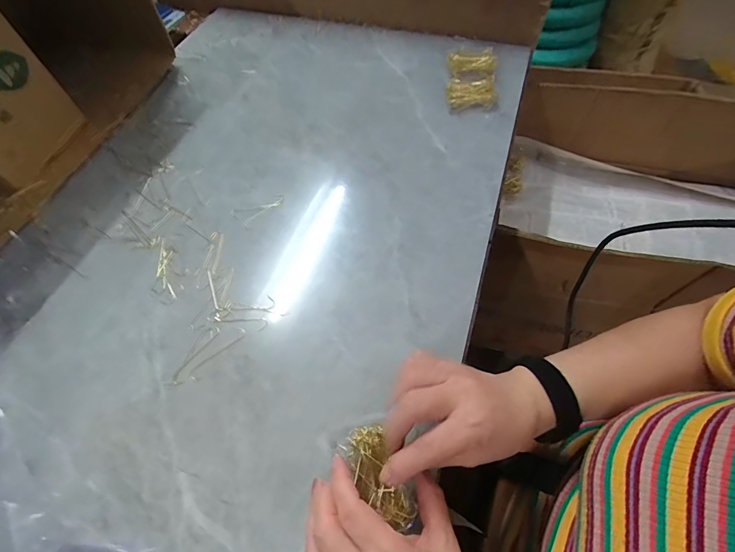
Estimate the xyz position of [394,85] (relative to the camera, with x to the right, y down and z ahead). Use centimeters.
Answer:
(4.5, -31.2, 62.7)

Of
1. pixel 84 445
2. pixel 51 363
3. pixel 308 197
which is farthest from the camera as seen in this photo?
pixel 308 197

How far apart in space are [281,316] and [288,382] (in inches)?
2.74

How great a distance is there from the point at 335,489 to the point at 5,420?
0.327m

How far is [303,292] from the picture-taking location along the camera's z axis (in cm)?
41.0

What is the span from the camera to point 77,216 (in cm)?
49.5

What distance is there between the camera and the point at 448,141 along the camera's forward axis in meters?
0.535

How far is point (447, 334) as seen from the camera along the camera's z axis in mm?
381

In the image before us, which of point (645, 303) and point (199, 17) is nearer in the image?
point (645, 303)

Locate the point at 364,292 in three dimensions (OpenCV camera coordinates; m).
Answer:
(-0.003, 0.018, 0.409)

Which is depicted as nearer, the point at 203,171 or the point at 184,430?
the point at 184,430

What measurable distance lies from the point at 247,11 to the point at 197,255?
2.028 ft

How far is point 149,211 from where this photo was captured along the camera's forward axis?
488mm

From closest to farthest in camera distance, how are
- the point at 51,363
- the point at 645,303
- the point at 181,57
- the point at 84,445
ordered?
the point at 84,445 → the point at 51,363 → the point at 645,303 → the point at 181,57

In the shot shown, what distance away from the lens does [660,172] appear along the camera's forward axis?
2.562 ft

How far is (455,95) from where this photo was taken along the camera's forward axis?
577 mm

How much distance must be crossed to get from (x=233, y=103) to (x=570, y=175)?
2.229 ft

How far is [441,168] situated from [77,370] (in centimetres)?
47.3

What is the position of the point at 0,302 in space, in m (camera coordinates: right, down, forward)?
(-0.400, 0.029, 0.419)

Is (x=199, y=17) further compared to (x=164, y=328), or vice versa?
(x=199, y=17)

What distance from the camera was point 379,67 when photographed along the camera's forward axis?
65.1 cm

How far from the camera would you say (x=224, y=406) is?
35.4cm

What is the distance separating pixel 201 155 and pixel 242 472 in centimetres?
42.2
